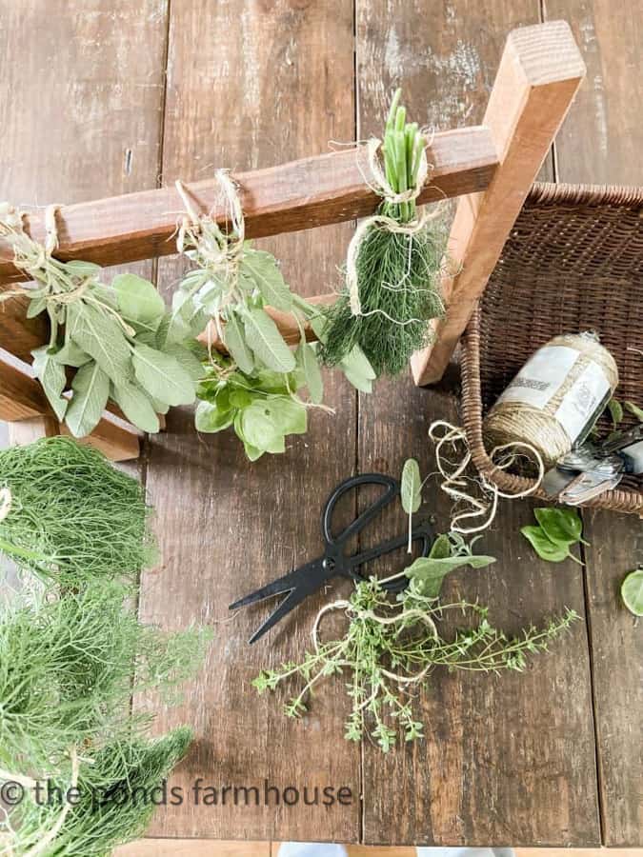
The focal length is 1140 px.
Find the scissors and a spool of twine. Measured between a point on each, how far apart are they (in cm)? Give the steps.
Scissors: at (338, 553), depth: about 86.0 cm
Spool of twine: at (552, 392), depth: about 83.9 cm
Difference across the image: about 19.8 cm
Depth difference = 86.0 - 83.9 = 2.1 cm
Distance = sqrt(difference across the image^2 + depth difference^2) = sqrt(19.8^2 + 2.1^2) = 19.9 cm
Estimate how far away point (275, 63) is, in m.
0.963
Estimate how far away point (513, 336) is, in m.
0.921
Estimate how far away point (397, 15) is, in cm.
97.4
